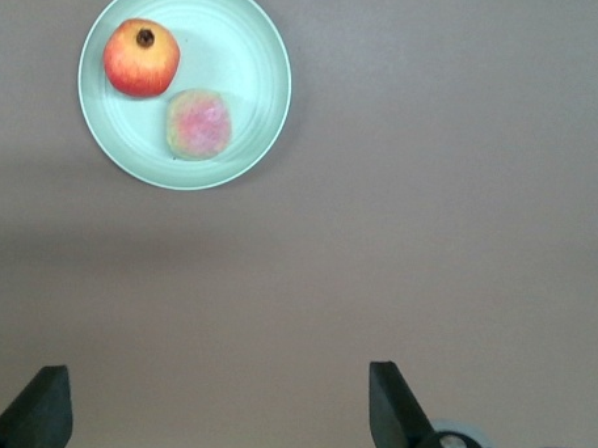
Real-world size check: the pale green plate at (234, 55) or the apple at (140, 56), which is smaller?
the apple

With the apple as the goal, is the required motion of the pale green plate at (234, 55) to the left or to the right in the image?
left

